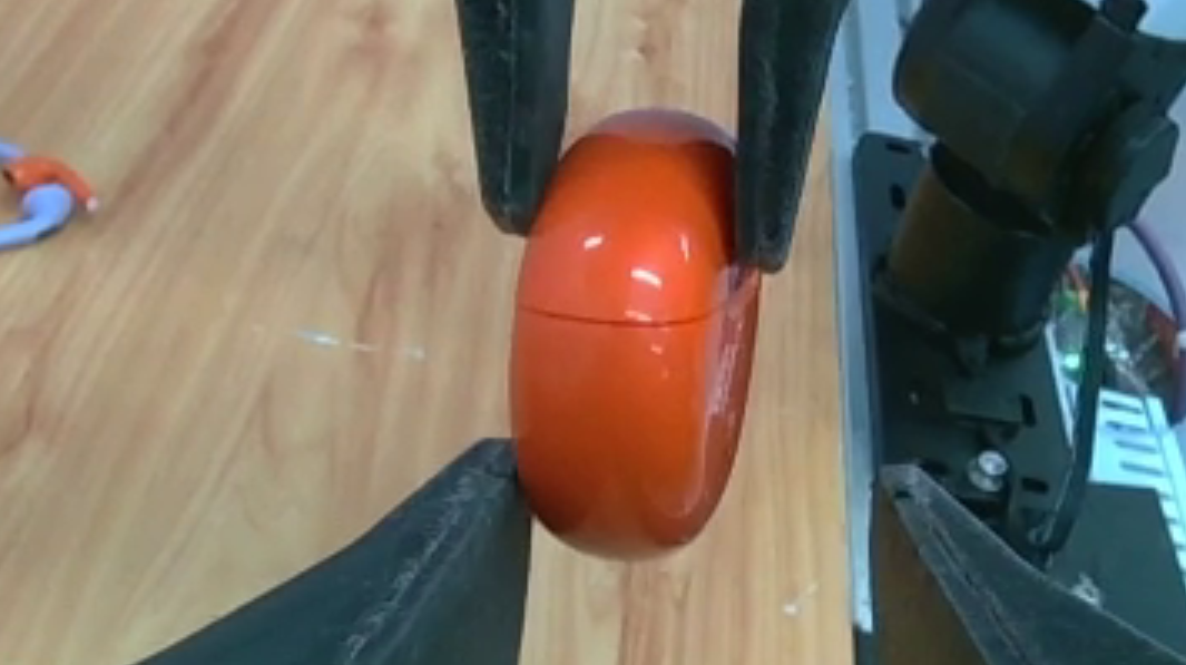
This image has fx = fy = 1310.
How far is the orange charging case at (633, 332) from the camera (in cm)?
13.2
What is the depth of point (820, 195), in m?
0.545
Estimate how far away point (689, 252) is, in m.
0.124
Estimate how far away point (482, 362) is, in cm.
43.4
